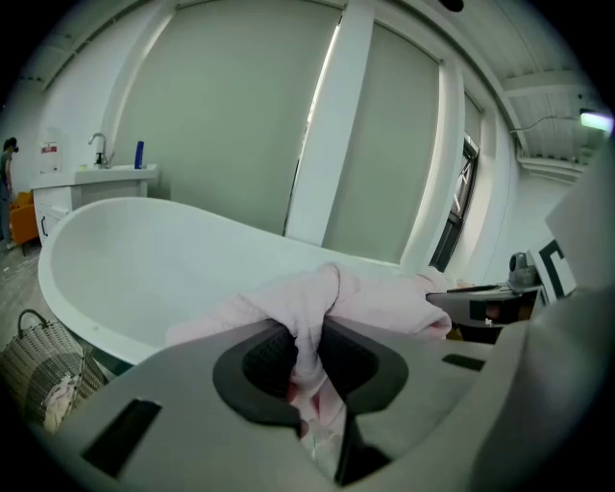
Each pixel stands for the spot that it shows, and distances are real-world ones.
Point <385, 190> and point <341, 193> are 33.9 centimetres apart.
The distance from point <384, 227> to point <182, 287> is 133.2 centimetres.
From the viewpoint of this photo, point <341, 193> is 89.0 centimetres away.
